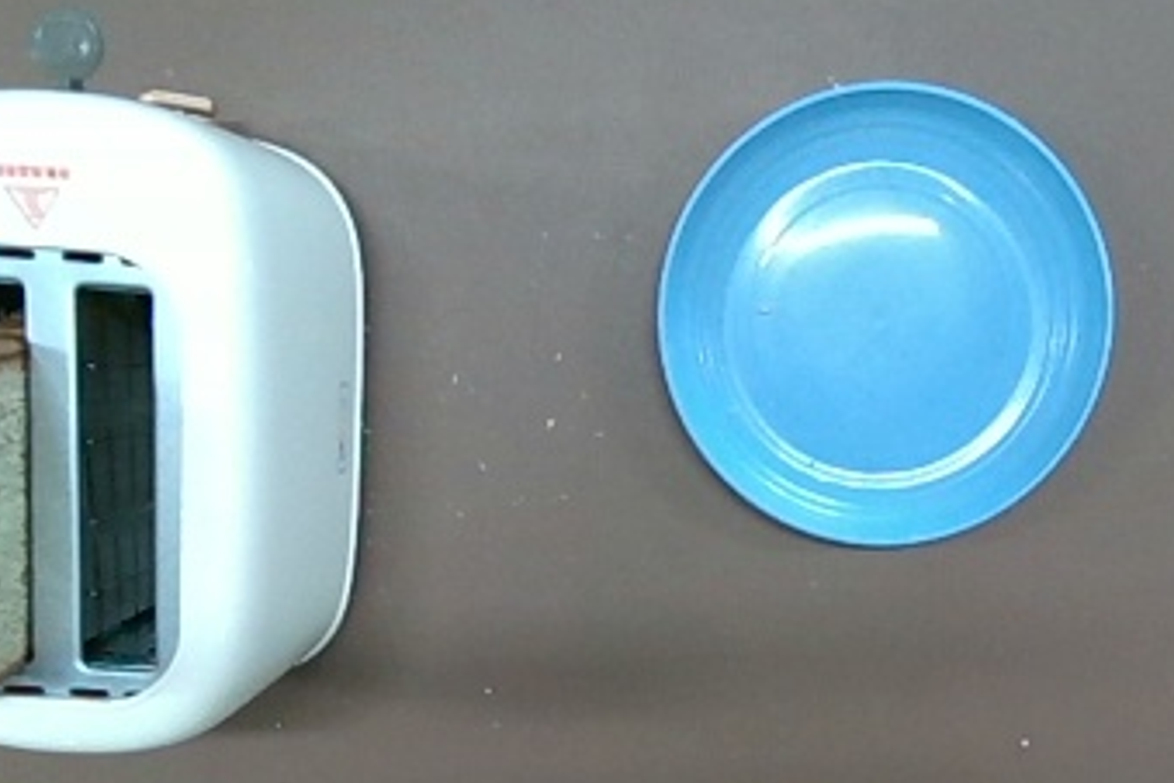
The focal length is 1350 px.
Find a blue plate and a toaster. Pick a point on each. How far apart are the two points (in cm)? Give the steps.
Blue plate: at (888, 303), depth ≈ 60.0 cm
Toaster: at (174, 254), depth ≈ 43.4 cm
Offset across the image ≈ 25.1 cm
Depth offset = 60.0 - 43.4 = 16.6 cm
Straight-line distance = sqrt(offset across the image^2 + depth offset^2) = sqrt(25.1^2 + 16.6^2) = 30.1 cm
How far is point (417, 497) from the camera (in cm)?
61.3
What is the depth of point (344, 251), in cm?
55.7
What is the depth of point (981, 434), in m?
0.610
